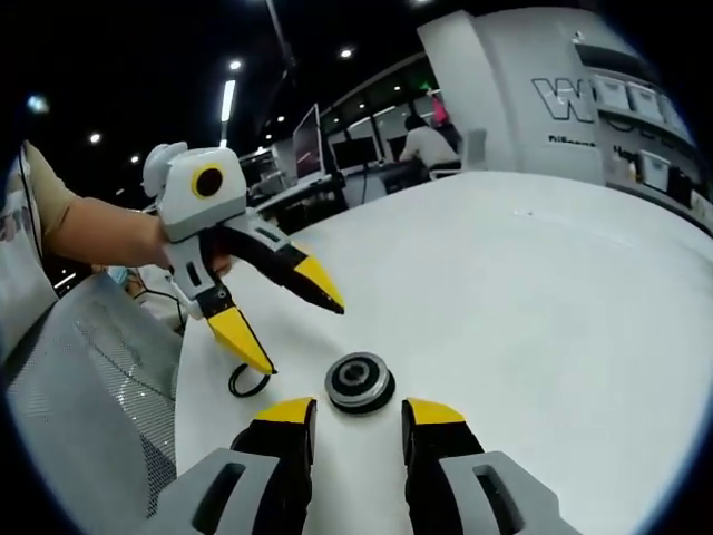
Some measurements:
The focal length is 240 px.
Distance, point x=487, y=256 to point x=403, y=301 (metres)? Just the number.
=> 0.126
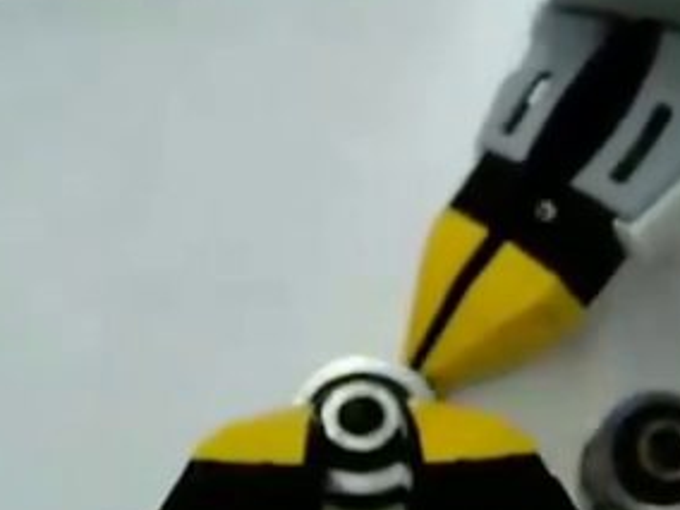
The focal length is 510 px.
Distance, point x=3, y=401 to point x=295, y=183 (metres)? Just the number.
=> 0.157
